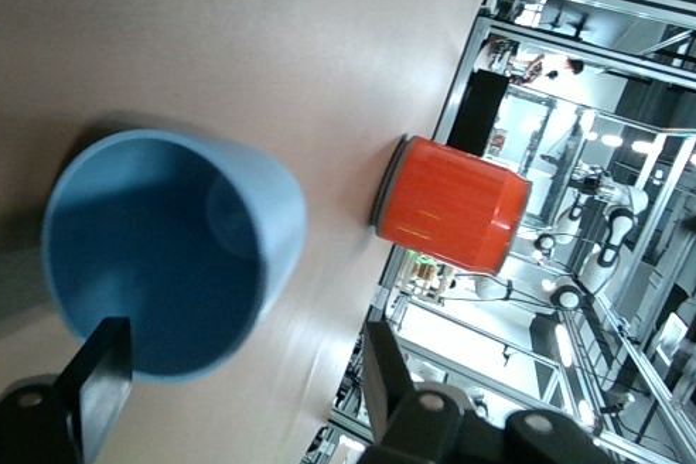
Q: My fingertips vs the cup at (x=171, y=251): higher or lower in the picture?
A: Lower
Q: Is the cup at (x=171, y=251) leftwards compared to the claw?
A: Yep
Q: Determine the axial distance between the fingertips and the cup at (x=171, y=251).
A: Around 0.076 meters
